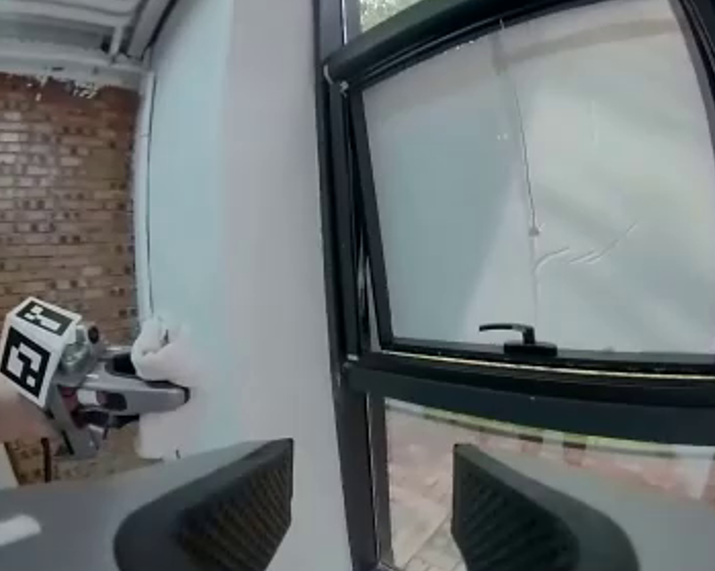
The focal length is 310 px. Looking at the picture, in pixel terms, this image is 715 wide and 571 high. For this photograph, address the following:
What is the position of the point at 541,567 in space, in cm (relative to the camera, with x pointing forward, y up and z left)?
(4.5, -6.0, -3.8)

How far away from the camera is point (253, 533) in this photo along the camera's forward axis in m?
0.070

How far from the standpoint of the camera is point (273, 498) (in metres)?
0.081

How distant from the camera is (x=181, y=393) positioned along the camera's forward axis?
10.67 inches

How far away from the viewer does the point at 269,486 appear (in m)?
0.079

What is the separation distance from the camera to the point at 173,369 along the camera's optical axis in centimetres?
26.4

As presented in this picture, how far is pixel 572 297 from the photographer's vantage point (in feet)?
0.940

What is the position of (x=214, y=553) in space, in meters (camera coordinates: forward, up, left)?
(0.054, -0.061, 0.034)

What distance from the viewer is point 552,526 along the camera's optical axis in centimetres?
4.5

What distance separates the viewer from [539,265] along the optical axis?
0.304m

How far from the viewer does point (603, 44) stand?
0.231m

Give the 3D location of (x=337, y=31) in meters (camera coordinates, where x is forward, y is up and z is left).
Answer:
(0.385, 0.370, 0.034)
